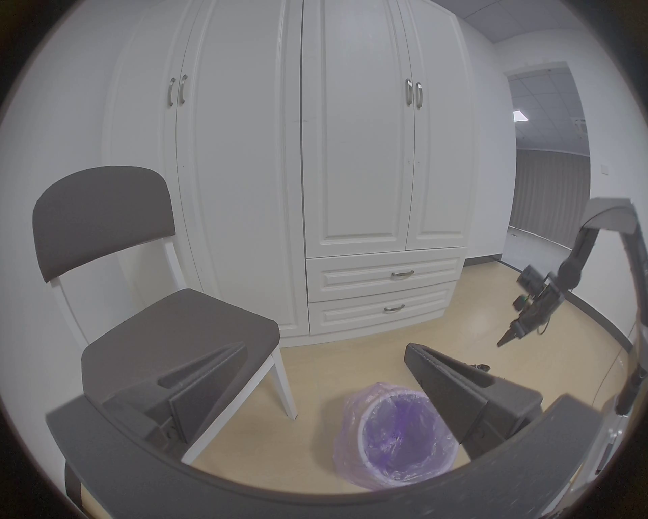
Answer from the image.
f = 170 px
Estimate the camera's range to the point at (x=452, y=189). I need it in cm.
I'd estimate 60.2 centimeters.

Estimate the camera's range to the point at (x=201, y=180). I need it in cm.
I'd estimate 44.3 centimeters.

Estimate the camera's range to the point at (x=351, y=274). I need it in cm.
I'd estimate 65.9 centimeters.

Estimate the camera's range to the point at (x=406, y=203). I need it in cm.
I'd estimate 59.4 centimeters.

Estimate the camera's range to the point at (x=474, y=191). I need it in cm.
I'd estimate 62.1 centimeters.

Estimate the camera's range to the point at (x=307, y=340). I need it in cm.
I'd estimate 76.7 centimeters.

At what distance from the camera does the point at (x=455, y=245) appear? I need it in cm.
70.8 centimeters.

How far apart, point to point, are the point at (x=455, y=245) and the point at (x=201, y=180)? I need it in cm.
That's roughly 104.6 centimeters.

